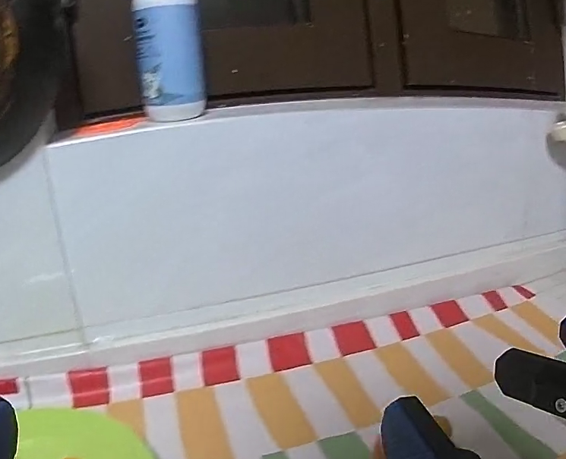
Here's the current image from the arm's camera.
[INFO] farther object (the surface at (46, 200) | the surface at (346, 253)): The surface at (346, 253)
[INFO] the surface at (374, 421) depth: 0.38 m
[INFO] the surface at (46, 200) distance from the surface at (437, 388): 0.41 m
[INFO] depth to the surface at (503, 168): 0.57 m
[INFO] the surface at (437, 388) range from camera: 0.42 m
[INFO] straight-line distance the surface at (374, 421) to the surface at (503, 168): 0.38 m
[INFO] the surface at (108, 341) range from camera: 0.44 m
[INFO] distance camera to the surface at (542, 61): 0.64 m
